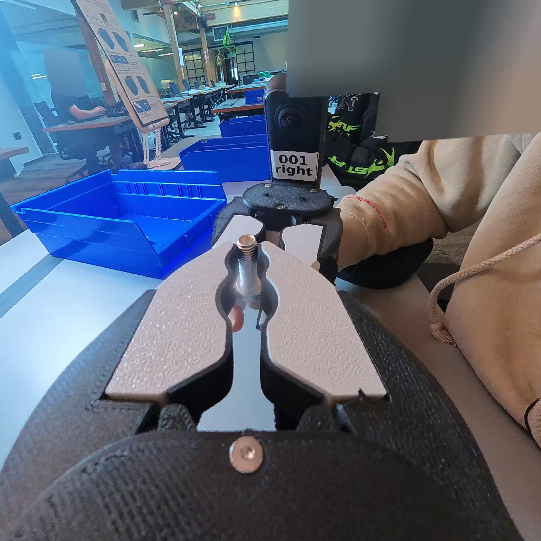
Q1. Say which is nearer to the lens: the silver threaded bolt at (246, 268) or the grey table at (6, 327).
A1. silver threaded bolt

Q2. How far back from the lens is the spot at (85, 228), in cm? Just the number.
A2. 38.2

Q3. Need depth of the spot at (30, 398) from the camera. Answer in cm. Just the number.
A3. 25.7

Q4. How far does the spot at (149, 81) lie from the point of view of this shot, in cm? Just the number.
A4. 109.6

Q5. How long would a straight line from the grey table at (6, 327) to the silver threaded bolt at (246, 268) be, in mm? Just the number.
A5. 398

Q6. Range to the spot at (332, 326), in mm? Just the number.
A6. 84

